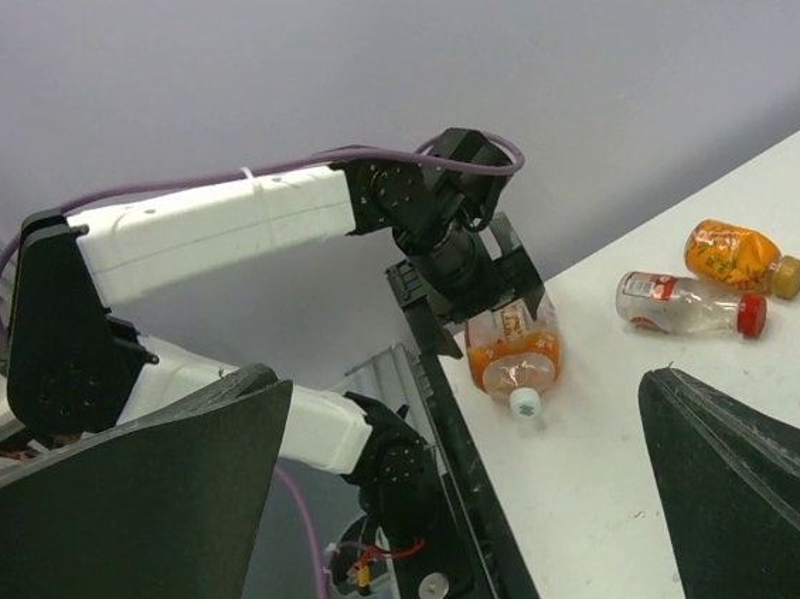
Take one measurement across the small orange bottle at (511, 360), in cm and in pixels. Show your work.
Real span ≈ 10.0 cm
Opposite edges: (470, 366), (561, 354)
Span in the image = √((561 - 470)² + (366 - 354)²) = 92 px
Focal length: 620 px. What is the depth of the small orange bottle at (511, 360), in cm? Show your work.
Distance = focal length · real span / span in the image = 620 · 10.0 / 92 = 67.4 cm
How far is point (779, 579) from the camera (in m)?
0.085
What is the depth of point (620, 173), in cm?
82.8
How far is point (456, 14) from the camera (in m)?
0.664
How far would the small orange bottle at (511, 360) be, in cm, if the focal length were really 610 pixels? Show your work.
Distance = focal length · real span / span in the image = 610 · 10.0 / 92 = 66.3 cm
